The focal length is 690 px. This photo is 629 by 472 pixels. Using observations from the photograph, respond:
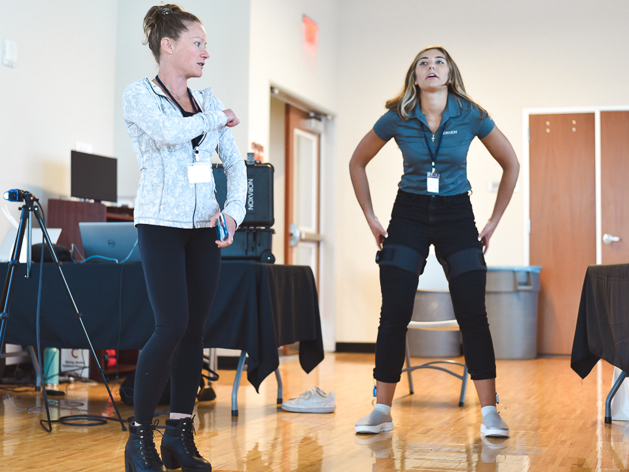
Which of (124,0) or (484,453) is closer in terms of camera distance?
(484,453)

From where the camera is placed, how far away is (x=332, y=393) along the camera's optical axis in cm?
326

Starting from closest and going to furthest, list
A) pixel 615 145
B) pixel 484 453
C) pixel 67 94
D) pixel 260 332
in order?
pixel 484 453
pixel 260 332
pixel 67 94
pixel 615 145

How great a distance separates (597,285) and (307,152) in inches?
145

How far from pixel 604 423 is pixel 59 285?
7.97 feet

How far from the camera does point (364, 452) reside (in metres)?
2.33

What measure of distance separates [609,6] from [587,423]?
455cm

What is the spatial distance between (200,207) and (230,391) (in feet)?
6.83

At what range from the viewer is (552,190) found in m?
6.19

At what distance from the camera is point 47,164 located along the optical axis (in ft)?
15.0

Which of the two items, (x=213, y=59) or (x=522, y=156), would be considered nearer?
(x=213, y=59)

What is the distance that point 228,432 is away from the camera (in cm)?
265

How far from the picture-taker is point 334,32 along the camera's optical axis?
21.4 ft

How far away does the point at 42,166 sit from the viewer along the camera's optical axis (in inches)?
178

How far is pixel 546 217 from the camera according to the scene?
618 cm

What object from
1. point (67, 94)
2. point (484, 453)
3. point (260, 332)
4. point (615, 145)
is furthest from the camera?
point (615, 145)

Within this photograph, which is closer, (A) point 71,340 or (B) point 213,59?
(A) point 71,340

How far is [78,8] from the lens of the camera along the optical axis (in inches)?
196

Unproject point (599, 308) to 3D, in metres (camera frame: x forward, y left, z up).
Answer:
(2.91, -1.19, -0.30)

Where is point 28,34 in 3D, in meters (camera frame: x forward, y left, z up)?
(4.42, 1.85, 1.30)

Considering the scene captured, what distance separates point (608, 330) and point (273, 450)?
1435mm

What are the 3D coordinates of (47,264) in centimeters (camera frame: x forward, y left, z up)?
(308, 120, -13)

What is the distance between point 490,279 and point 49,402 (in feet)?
12.3
